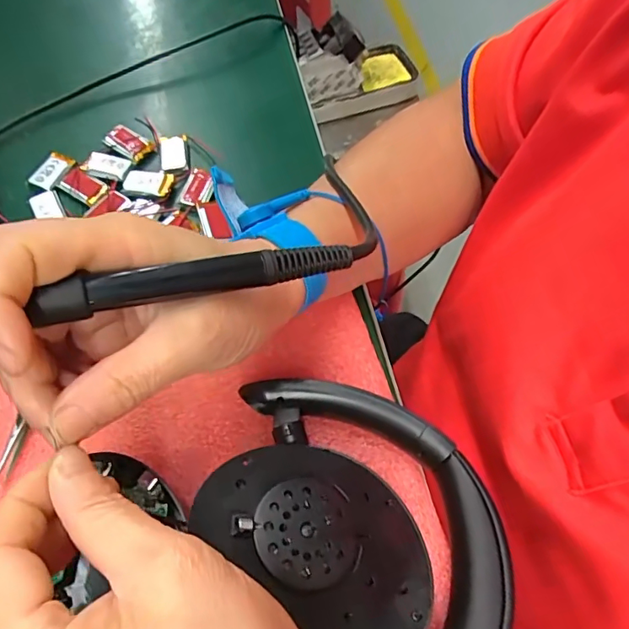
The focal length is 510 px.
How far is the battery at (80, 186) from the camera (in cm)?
33.5
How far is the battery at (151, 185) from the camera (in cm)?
33.4
